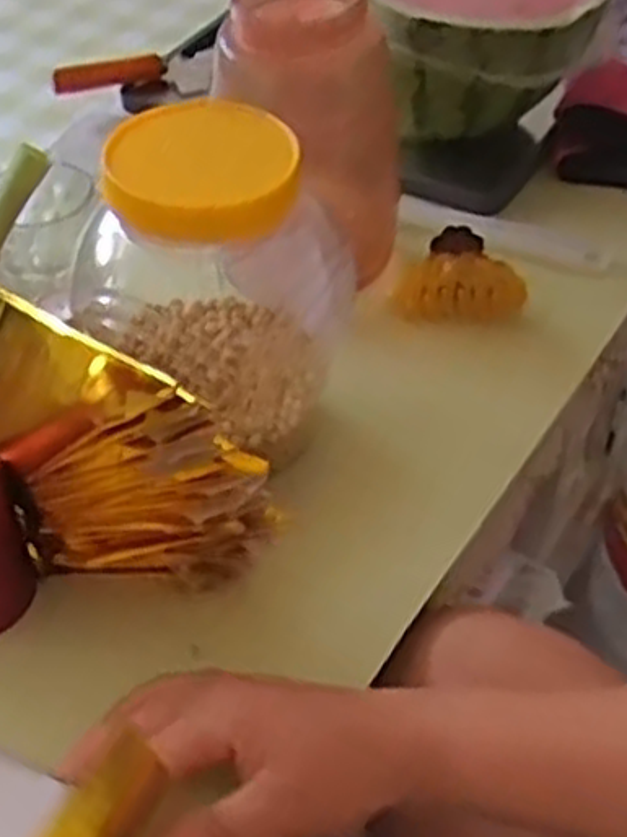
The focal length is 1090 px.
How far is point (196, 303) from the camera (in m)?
0.53
